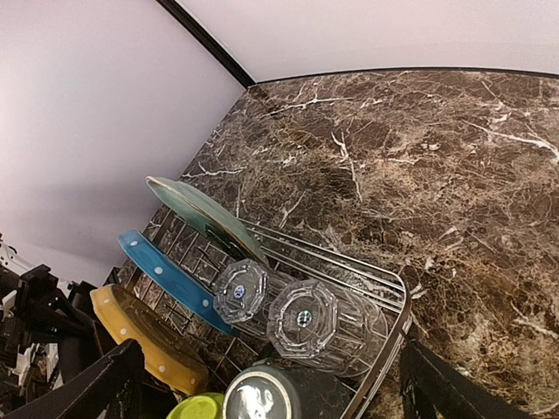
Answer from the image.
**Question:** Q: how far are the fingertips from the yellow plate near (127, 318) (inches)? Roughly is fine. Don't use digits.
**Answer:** Ten inches.

